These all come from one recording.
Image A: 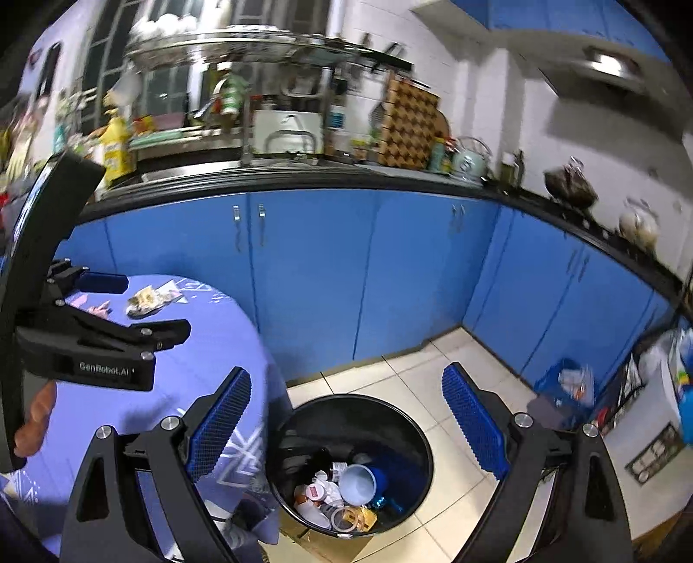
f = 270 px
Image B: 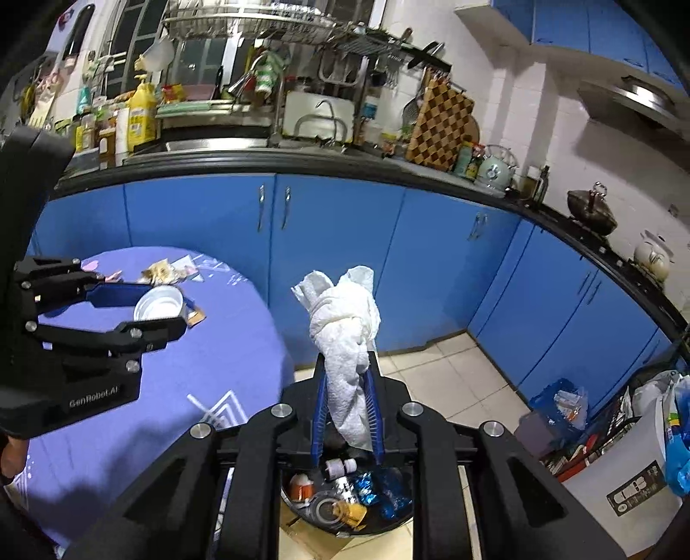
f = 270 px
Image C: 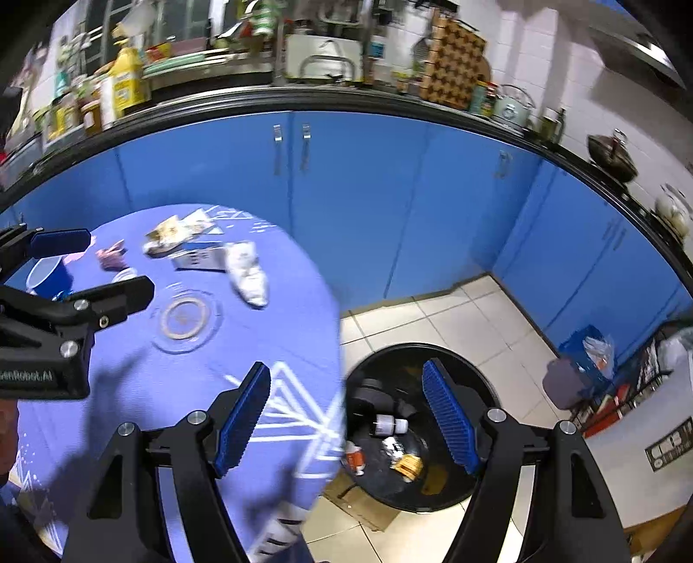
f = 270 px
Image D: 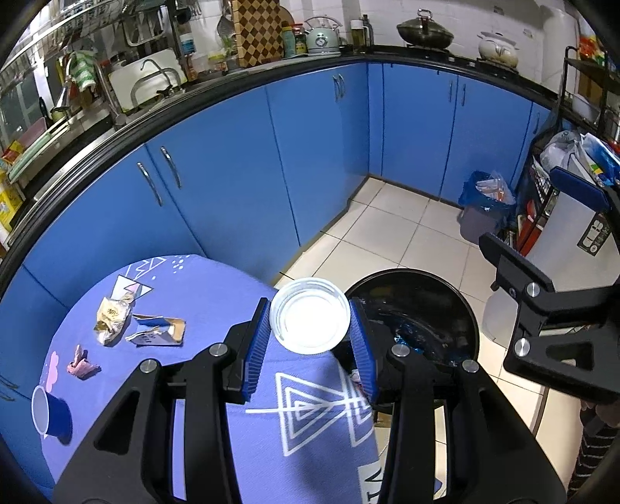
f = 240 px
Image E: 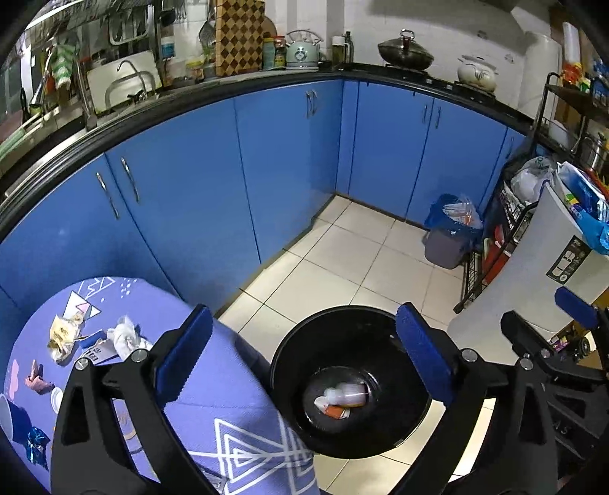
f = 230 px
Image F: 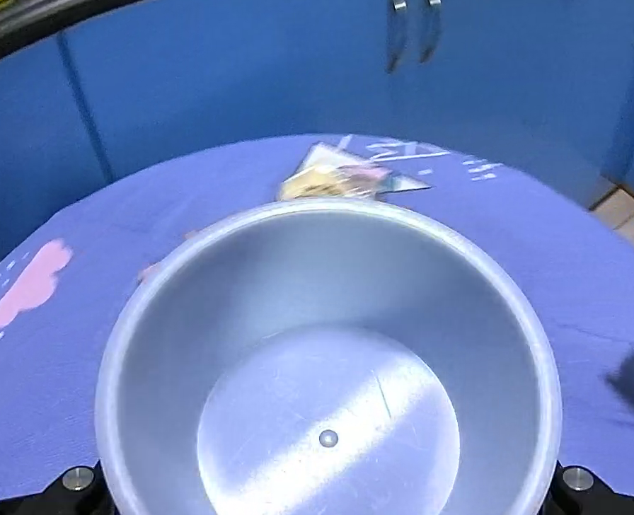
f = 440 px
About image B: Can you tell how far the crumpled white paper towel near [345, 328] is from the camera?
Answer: ~108mm.
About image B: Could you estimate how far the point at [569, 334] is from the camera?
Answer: ~799mm.
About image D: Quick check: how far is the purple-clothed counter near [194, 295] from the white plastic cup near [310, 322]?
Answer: ~221mm.
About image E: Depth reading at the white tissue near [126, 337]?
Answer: ~176mm.
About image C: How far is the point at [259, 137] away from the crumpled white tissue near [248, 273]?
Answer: ~344mm.
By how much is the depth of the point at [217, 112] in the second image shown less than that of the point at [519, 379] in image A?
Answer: 411mm.
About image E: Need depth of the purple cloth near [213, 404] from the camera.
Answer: ~170mm.
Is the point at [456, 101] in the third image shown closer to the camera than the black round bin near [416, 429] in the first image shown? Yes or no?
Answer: No.
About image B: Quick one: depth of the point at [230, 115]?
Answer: ~797mm.
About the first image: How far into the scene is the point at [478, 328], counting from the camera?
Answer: ~1288mm.
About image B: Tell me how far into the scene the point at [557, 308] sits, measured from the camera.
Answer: ~855mm.
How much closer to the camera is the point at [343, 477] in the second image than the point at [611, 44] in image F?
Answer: 236mm.
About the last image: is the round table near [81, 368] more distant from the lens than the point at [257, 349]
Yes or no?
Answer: Yes.
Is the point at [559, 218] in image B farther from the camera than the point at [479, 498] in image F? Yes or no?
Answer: Yes.
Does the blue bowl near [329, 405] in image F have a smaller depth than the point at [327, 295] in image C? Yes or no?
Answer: Yes.
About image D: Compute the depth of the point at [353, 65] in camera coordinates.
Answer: ~798mm.
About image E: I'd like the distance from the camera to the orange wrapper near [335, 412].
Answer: ~381mm.
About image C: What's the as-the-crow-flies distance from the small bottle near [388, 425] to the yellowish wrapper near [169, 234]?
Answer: ~478mm.
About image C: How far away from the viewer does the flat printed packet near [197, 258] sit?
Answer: ~282mm.
